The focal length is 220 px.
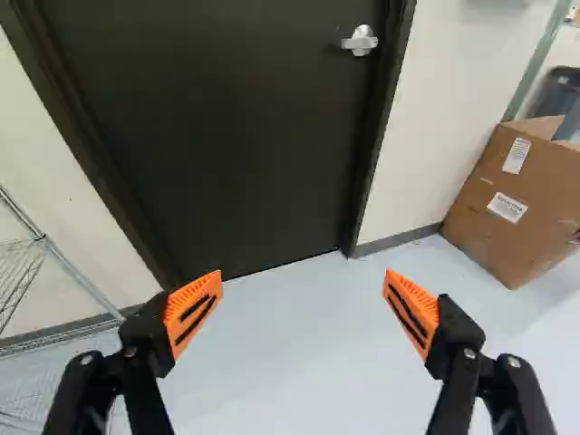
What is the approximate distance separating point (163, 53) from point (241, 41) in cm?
21.0

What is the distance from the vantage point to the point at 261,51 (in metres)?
0.626

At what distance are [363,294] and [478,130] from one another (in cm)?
96.8

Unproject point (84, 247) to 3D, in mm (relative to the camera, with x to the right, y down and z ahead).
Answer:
(-766, 77, 766)

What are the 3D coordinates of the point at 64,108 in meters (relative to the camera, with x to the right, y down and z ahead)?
(-0.569, -0.288, 0.509)

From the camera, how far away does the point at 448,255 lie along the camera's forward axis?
131.9cm

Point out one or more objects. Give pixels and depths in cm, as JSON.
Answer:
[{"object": "shut door", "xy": [217, 135], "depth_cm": 74.0}, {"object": "handle", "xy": [362, 41], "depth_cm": 63.5}]

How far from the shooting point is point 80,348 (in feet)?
2.955

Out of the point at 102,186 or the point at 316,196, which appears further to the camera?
the point at 316,196

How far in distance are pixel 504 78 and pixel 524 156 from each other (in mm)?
353

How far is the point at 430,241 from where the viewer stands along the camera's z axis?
1406 millimetres

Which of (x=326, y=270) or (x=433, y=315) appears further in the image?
(x=326, y=270)

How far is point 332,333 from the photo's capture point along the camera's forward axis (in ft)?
3.079

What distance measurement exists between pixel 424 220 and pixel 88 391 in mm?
1537

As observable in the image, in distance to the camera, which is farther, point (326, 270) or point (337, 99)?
point (326, 270)

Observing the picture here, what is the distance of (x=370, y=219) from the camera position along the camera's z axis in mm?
1164

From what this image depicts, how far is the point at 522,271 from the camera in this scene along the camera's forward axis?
1.056m

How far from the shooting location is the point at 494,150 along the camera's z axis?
107.3 cm
